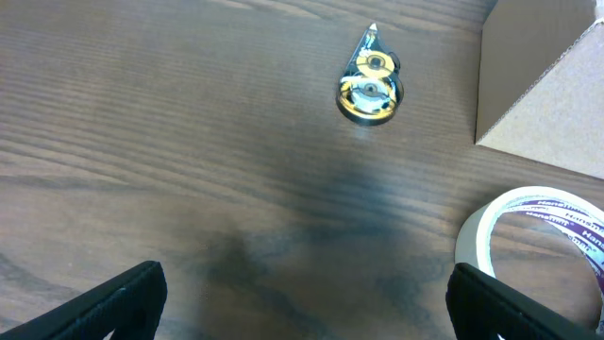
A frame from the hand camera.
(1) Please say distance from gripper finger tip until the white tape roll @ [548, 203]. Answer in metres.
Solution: About 0.163 metres.
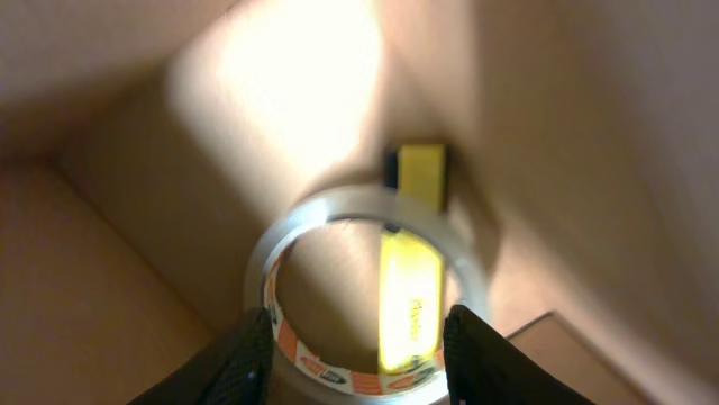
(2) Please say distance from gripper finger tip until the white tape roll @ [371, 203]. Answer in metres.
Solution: About 0.050 metres.
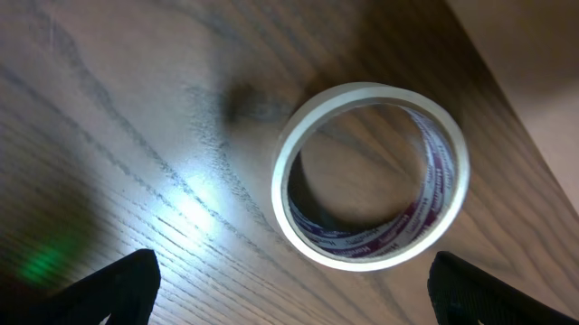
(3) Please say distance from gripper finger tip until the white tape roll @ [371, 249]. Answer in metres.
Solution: About 0.070 metres.
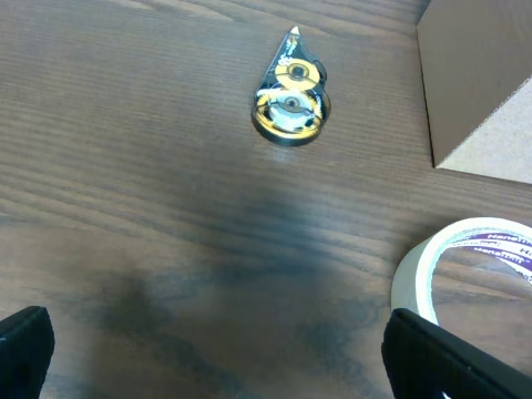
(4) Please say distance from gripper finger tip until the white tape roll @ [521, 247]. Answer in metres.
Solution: About 0.171 metres.
